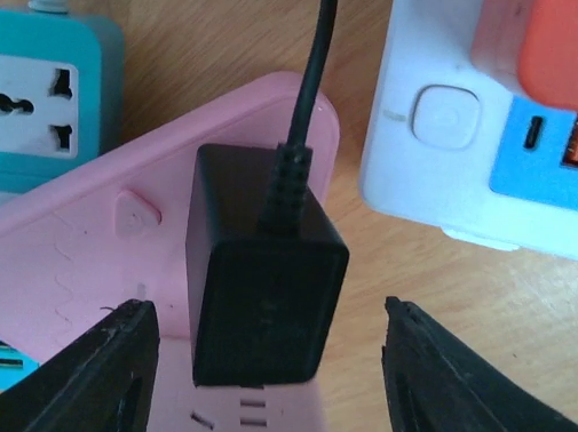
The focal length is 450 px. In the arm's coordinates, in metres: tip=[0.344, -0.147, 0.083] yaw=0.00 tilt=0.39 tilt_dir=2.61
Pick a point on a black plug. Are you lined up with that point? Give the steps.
Black plug: at (268, 274)
Spot straight below the gripper: (269, 325)
Error right in the picture ~ 0.003 m
Error up in the picture ~ 0.018 m
Picture right, in the arm's axes = (cos(yaw), sin(yaw)) = (cos(0.00), sin(0.00)) = (1.000, 0.000)
Picture up, in the arm's axes = (-sin(yaw), cos(yaw)) = (0.000, 1.000)
Move = error right * picture right + error up * picture up = 0.003 * (1.000, 0.000) + 0.018 * (0.000, 1.000) = (0.003, 0.018) m
Goal = tip + move = (0.344, -0.147) + (0.003, 0.018) = (0.347, -0.129) m
Distance to move = sqrt(0.003**2 + 0.018**2) = 0.018 m
Lined up (within 0.02 m)? 0.018 < 0.02, so yes
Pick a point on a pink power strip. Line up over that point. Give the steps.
Pink power strip: at (76, 250)
Spot straight below the gripper: (269, 325)
Error right in the picture ~ -0.070 m
Error up in the picture ~ -0.004 m
Picture right, in the arm's axes = (cos(yaw), sin(yaw)) = (cos(0.00), sin(0.00)) = (1.000, 0.000)
Picture up, in the arm's axes = (-sin(yaw), cos(yaw)) = (0.000, 1.000)
Move = error right * picture right + error up * picture up = -0.070 * (1.000, 0.000) + (-0.004) * (0.000, 1.000) = (-0.070, -0.004) m
Goal = tip + move = (0.344, -0.147) + (-0.070, -0.004) = (0.274, -0.151) m
Distance to move = sqrt((-0.070)**2 + (-0.004)**2) = 0.070 m
Lined up to begin with (within 0.02 m)? 0.070 >= 0.02, so no
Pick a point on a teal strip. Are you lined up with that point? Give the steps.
Teal strip: at (29, 113)
Spot straight below the gripper: (269, 325)
Error right in the picture ~ -0.102 m
Error up in the picture ~ 0.035 m
Picture right, in the arm's axes = (cos(yaw), sin(yaw)) = (cos(0.00), sin(0.00)) = (1.000, 0.000)
Picture up, in the arm's axes = (-sin(yaw), cos(yaw)) = (0.000, 1.000)
Move = error right * picture right + error up * picture up = -0.102 * (1.000, 0.000) + 0.035 * (0.000, 1.000) = (-0.102, 0.035) m
Goal = tip + move = (0.344, -0.147) + (-0.102, 0.035) = (0.242, -0.112) m
Distance to move = sqrt((-0.102)**2 + 0.035**2) = 0.108 m
Lined up (within 0.02 m)? 0.108 >= 0.02, so no
